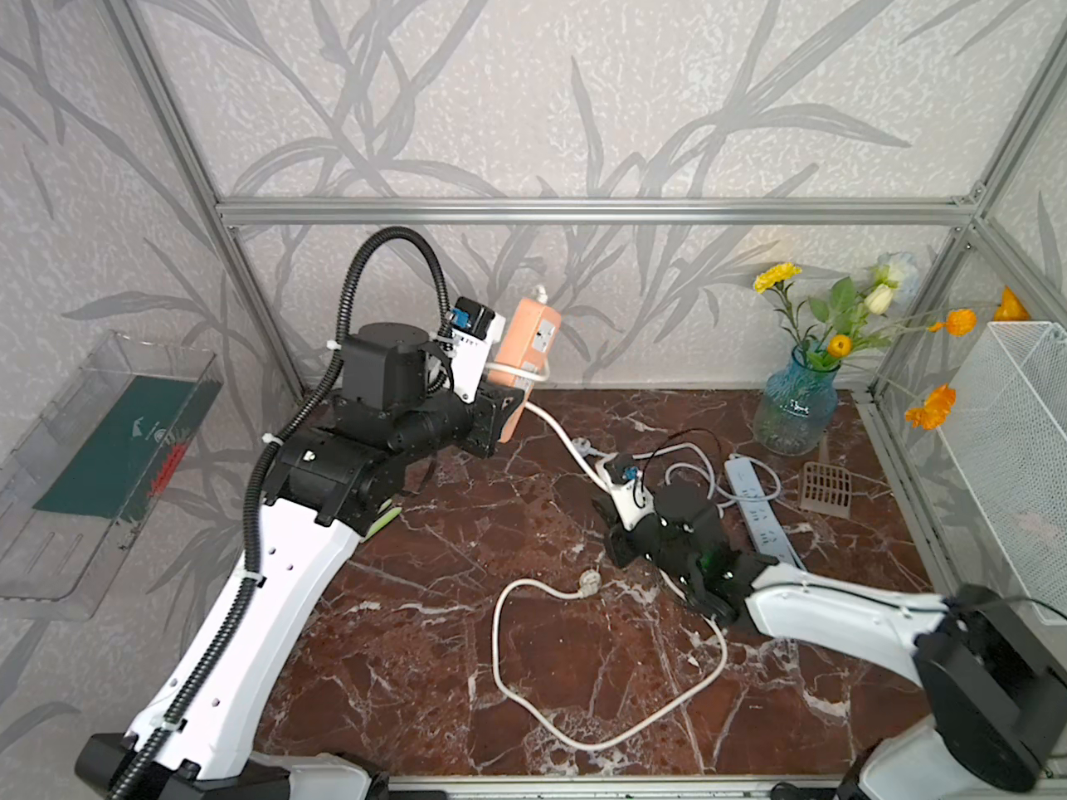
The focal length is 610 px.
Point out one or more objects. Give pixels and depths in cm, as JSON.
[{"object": "brown slotted plastic scoop", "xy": [825, 487], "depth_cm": 105.1}, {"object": "blue glass vase", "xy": [795, 410], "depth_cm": 104.8}, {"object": "aluminium frame back bar", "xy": [477, 212], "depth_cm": 136.8}, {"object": "green book in tray", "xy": [121, 468], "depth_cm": 68.1}, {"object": "artificial flower bouquet", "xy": [829, 331], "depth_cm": 102.3}]
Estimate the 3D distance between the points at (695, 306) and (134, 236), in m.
0.880
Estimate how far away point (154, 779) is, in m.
0.369
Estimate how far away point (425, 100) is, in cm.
85.6
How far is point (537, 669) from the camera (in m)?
0.879
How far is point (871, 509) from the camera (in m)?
1.054
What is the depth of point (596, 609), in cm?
93.6
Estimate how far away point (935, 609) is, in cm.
49.2
